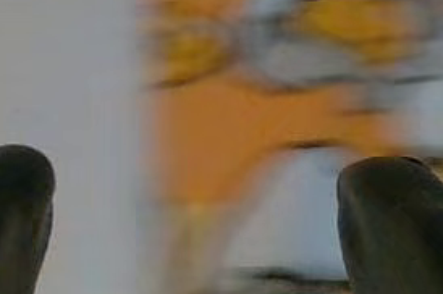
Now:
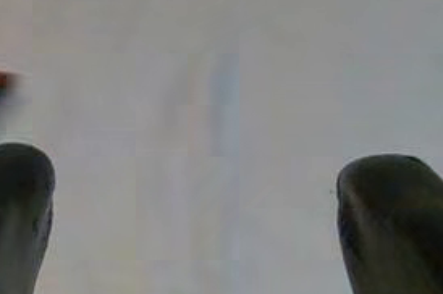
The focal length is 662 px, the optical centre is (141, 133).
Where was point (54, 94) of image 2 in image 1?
out of view
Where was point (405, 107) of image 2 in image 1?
out of view
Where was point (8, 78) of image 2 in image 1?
out of view
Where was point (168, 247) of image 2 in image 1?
out of view
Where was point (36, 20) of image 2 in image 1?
out of view
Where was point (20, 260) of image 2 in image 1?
on the gripper
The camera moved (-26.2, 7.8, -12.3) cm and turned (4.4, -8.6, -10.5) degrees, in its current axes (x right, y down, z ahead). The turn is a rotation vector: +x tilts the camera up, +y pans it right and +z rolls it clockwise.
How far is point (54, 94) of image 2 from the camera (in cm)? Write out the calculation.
In image 1: out of view, so can't triangulate
Depth: about 48.8 cm
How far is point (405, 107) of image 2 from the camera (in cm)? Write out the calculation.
In image 1: out of view, so can't triangulate
Depth: about 48.2 cm
